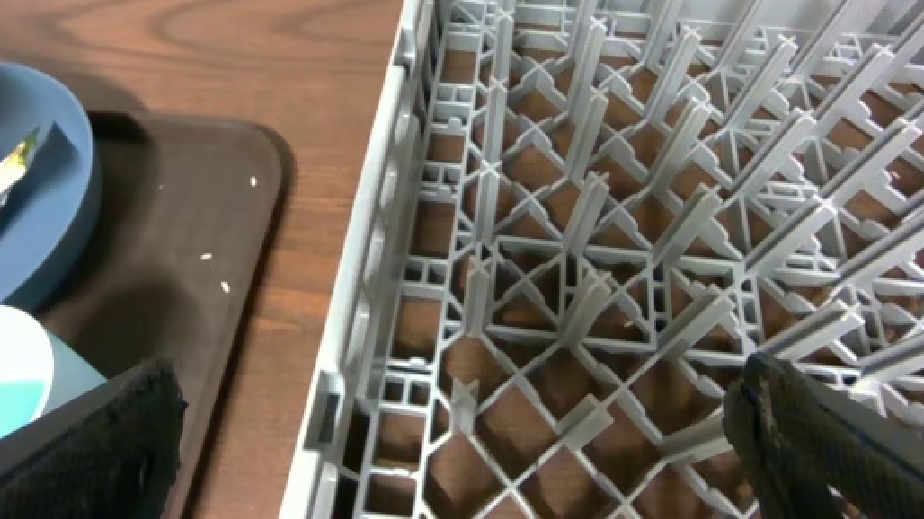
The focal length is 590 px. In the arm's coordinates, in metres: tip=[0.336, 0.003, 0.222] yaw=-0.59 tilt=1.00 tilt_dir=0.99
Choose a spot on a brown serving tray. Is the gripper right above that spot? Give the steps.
Brown serving tray: pixel (151, 300)
Where the gripper would land: (457, 515)
Error right in the image ≈ -0.181 m
Error up in the image ≈ 0.111 m
Image right, in the arm's axes = (cos(yaw), sin(yaw)) = (cos(-0.59), sin(-0.59)) = (0.831, -0.556)
Image up, in the arm's axes = (-sin(yaw), cos(yaw)) = (0.556, 0.831)
Move = error right × image right + error up × image up = -0.181 × (0.831, -0.556) + 0.111 × (0.556, 0.831) = (-0.089, 0.193) m
Goal = tip + move = (0.336, 0.003) + (-0.089, 0.193) = (0.247, 0.196) m
Distance to move = √((-0.089)² + 0.193²) = 0.213 m
Lined up (within 0.02 m)? 0.213 ≥ 0.02, so no
